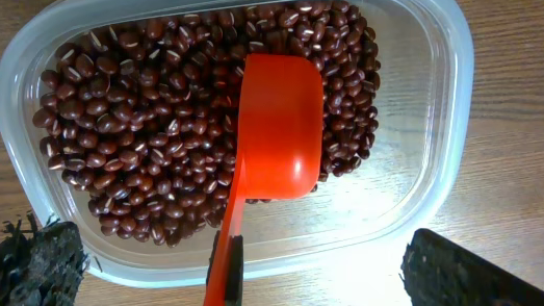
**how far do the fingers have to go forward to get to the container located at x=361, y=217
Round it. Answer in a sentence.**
The container located at x=361, y=217 lies ahead of the gripper tips, along the gripper axis, by 11 centimetres.

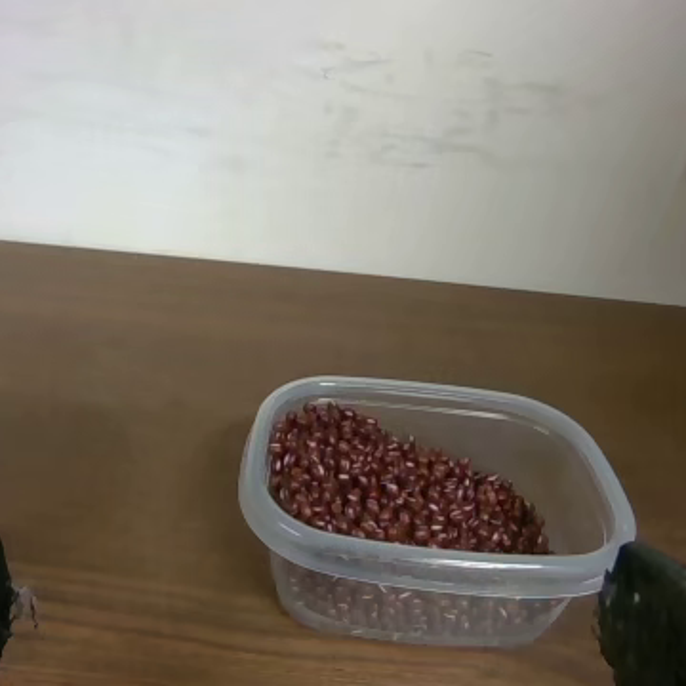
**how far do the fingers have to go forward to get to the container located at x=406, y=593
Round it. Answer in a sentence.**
The container located at x=406, y=593 lies ahead of the gripper tips, along the gripper axis, by 11 centimetres.

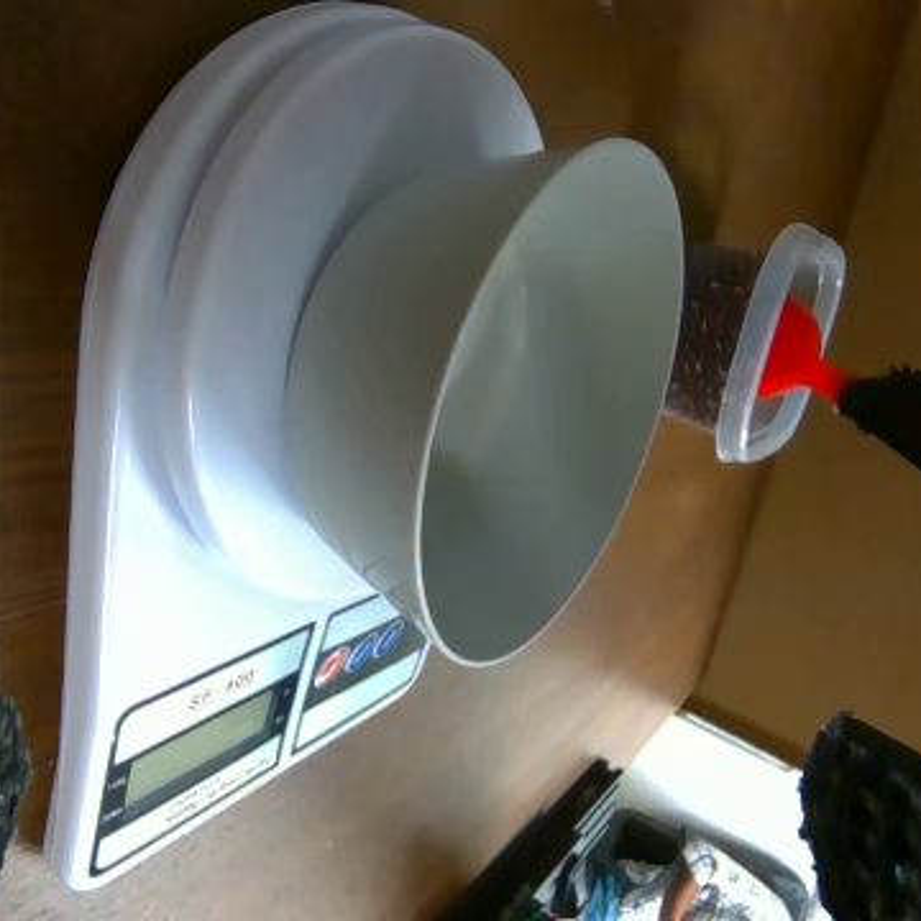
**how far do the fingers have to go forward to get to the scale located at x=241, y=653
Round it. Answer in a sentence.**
The scale located at x=241, y=653 lies ahead of the gripper tips, along the gripper axis, by 11 centimetres.

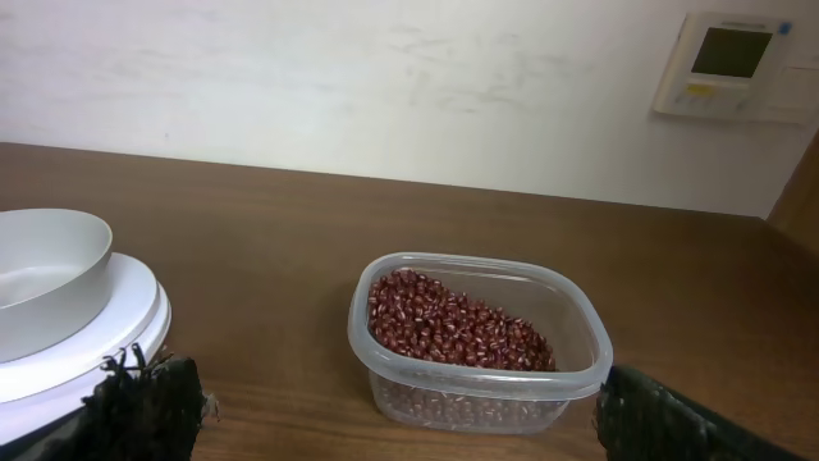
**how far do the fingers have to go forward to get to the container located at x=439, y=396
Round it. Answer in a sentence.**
The container located at x=439, y=396 lies ahead of the gripper tips, along the gripper axis, by 11 centimetres.

